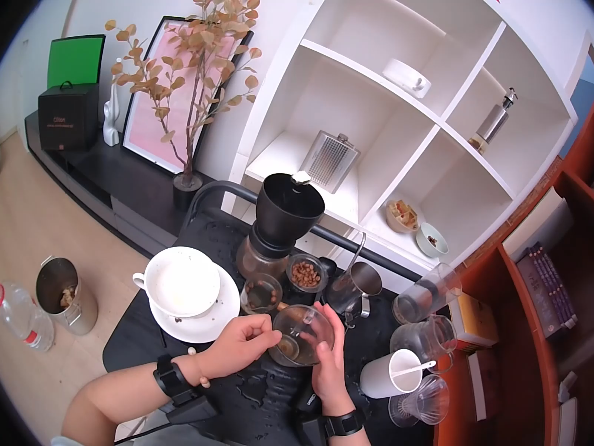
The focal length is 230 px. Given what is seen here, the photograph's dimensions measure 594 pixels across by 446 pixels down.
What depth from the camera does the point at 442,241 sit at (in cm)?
67.7

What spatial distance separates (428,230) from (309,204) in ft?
1.945

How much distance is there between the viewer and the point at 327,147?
0.589 metres

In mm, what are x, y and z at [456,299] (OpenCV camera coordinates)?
(505, 247, 569)

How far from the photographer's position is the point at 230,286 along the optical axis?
35.5cm

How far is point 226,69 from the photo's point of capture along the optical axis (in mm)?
592

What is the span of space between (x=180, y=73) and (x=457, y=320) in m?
1.469

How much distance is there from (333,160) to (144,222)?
77.6 centimetres

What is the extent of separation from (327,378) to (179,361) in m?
0.180

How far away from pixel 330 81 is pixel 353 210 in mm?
495

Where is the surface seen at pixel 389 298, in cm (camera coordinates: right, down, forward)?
(21.9, 18.1, 49.5)

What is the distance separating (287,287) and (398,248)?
15.75 inches

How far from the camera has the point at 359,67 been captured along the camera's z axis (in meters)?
0.370

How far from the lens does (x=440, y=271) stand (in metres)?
0.634

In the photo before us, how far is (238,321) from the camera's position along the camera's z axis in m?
0.249

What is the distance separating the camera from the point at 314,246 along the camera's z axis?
100.5cm

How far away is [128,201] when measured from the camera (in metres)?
0.807

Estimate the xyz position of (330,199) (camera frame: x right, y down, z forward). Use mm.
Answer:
(98, -70, 663)
